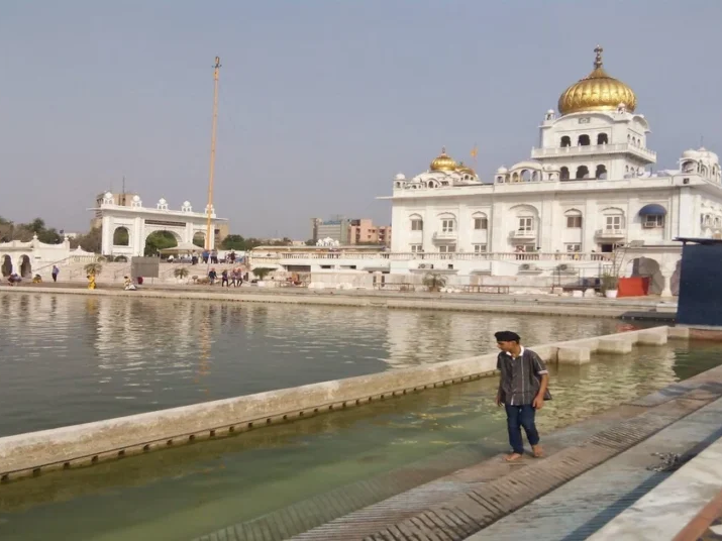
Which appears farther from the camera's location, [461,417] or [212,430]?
[461,417]

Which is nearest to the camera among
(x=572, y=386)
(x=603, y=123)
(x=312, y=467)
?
(x=312, y=467)

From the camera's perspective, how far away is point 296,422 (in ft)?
34.7

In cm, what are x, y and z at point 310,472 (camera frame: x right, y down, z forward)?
(-56, 225, 845)

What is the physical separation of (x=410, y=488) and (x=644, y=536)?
3.40m

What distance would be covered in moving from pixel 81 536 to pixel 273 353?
38.3 feet

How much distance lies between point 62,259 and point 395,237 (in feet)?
88.6

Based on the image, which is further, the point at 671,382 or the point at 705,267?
the point at 705,267

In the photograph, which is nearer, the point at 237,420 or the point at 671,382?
the point at 237,420

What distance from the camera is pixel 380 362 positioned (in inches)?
677

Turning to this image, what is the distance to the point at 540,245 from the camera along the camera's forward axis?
184 ft

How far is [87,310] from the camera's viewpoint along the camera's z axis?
2975 centimetres

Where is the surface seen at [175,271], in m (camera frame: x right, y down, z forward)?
(-13.37, 0.04, 54.21)

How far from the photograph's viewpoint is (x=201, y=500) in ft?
24.2

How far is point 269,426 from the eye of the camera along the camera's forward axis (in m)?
10.2

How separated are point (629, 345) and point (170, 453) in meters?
14.5

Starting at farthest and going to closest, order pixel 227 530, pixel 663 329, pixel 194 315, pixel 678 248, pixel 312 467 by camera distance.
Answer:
pixel 678 248 > pixel 194 315 > pixel 663 329 > pixel 312 467 > pixel 227 530

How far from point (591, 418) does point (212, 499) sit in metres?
5.48

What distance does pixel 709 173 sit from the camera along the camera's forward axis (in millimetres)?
56486

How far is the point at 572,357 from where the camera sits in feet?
56.5

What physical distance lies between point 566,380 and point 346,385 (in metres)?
5.65

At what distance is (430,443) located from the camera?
9.91 m

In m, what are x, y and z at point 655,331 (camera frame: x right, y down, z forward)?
(8.51, 1.77, 22.62)
